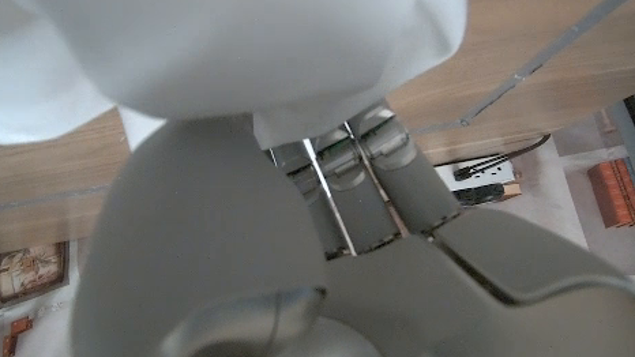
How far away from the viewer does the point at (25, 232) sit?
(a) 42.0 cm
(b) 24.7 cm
a
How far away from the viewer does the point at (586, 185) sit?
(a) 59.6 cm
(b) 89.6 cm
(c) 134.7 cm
a
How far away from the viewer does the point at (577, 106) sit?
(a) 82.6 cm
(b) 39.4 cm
b
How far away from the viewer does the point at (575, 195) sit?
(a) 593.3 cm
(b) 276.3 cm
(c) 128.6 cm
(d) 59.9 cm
d
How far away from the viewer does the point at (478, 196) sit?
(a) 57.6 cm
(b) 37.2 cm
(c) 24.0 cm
a
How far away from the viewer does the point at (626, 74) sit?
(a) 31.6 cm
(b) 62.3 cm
a
